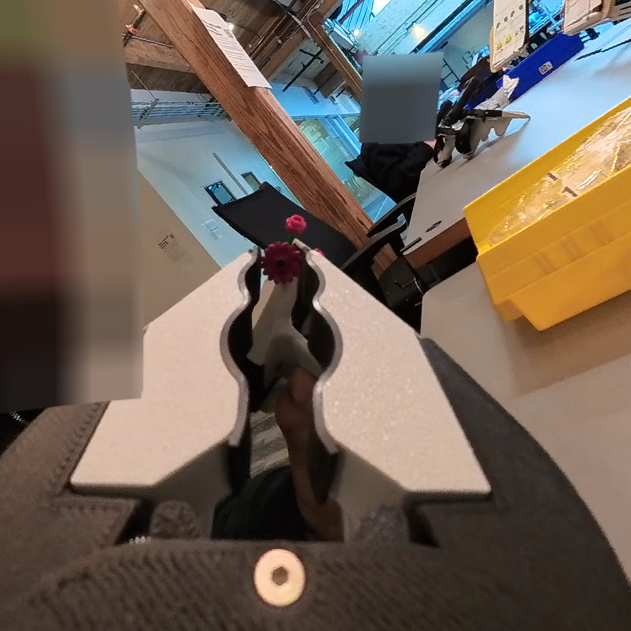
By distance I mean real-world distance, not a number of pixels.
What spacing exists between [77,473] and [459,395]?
68mm

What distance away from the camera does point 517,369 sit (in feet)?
1.321

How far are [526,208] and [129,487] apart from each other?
54.9 centimetres

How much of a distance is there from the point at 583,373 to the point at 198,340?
13.71 inches

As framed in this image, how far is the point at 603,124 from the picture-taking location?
0.478 m

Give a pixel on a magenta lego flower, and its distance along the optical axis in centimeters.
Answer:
(280, 262), 14.2 centimeters

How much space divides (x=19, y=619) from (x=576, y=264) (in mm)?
430

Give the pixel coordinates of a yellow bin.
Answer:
(624, 202)

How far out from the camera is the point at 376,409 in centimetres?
7.9

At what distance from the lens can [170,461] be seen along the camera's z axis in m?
0.067

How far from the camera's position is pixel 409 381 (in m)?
0.085

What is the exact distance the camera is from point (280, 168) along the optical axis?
185.9cm

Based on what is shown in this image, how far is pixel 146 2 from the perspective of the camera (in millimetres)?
1635

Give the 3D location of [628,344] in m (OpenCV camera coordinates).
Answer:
(0.236, 0.021, 0.340)

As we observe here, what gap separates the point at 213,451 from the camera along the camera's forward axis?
69 millimetres

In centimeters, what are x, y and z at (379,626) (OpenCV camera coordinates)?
(0.7, 3.4, 4.9)
